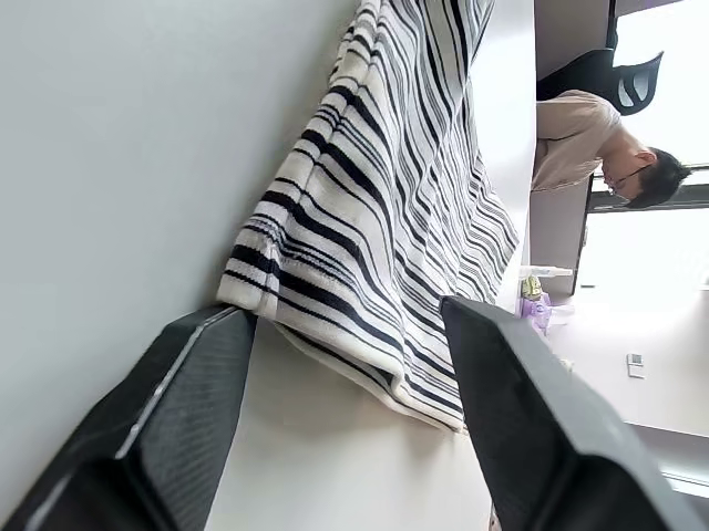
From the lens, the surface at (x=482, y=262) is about 27 cm away.
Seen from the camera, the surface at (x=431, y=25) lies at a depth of 15 cm.
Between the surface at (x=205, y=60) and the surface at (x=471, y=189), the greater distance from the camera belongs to the surface at (x=471, y=189).
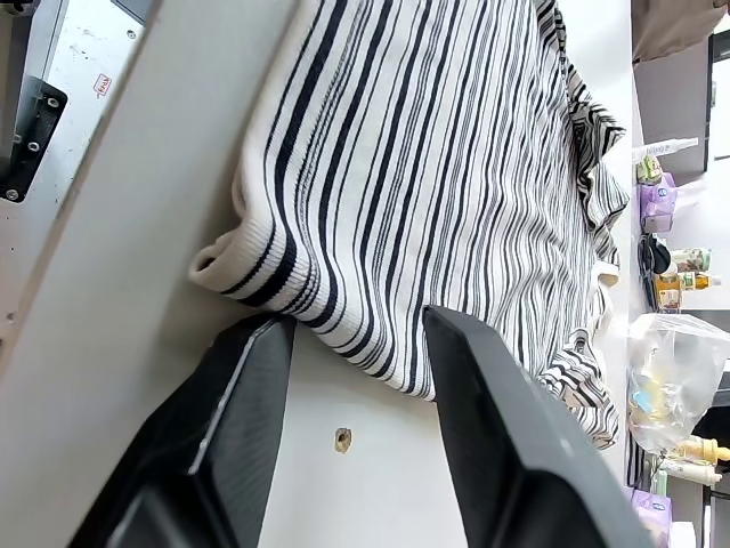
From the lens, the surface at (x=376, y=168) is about 11 cm away.
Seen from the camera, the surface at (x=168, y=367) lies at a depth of 8 cm.
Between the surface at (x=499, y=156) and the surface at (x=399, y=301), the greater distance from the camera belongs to the surface at (x=499, y=156).
